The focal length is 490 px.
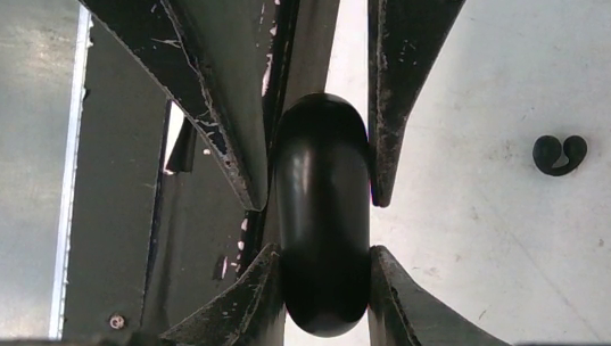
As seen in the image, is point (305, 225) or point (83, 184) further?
point (83, 184)

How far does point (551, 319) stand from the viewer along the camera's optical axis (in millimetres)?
266

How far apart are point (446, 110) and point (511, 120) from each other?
3.5cm

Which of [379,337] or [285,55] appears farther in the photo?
[285,55]

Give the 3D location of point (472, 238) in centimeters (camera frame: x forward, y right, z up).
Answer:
(27.3, 9.5, -3.7)

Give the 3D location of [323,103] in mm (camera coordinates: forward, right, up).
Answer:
(125, 5, 18)

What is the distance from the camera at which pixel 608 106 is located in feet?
0.828

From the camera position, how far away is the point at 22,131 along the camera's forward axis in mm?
333

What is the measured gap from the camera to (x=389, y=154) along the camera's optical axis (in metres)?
0.122

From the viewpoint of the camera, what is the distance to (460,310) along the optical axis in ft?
0.910

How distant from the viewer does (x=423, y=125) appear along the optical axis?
0.276 metres

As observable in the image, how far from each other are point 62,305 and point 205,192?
5.24 inches

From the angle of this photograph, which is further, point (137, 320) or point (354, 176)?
point (137, 320)

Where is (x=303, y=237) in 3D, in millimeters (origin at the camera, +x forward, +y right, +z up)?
(122, 0, -16)

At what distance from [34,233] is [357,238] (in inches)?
11.44

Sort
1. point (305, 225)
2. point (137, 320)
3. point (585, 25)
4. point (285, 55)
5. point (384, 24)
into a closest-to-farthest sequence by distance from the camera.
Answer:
point (384, 24)
point (305, 225)
point (585, 25)
point (285, 55)
point (137, 320)

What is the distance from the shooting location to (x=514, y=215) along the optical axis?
0.876 feet

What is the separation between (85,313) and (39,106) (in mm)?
140

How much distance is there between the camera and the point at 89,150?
1.051 feet

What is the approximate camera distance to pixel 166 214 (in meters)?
0.313

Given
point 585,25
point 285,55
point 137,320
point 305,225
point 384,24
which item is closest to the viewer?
point 384,24

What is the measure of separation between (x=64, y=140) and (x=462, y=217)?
255 mm
